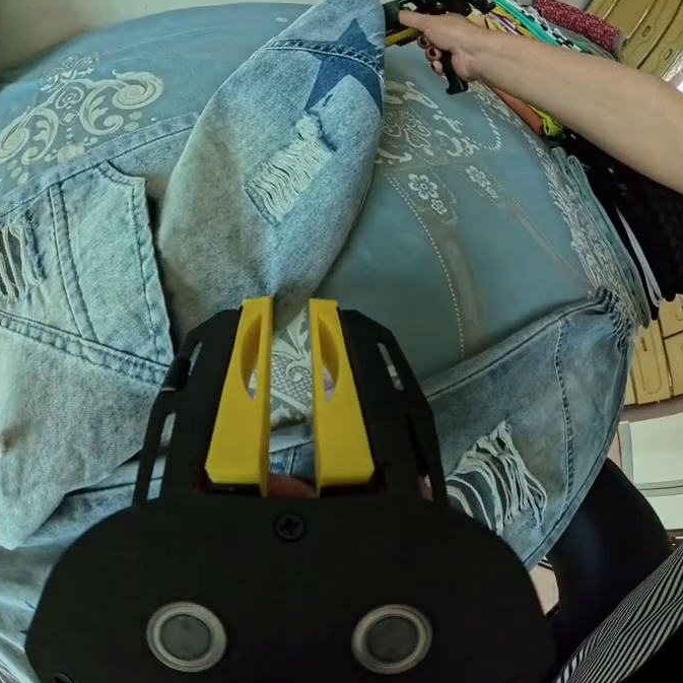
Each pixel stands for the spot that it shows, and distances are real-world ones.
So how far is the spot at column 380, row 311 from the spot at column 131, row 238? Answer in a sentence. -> It comes to 20.8 cm.
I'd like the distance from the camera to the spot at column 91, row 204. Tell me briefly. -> 16.3 cm from the camera.
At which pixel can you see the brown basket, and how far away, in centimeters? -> I don't see the brown basket anywhere in the frame.
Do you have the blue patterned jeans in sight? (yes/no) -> Yes
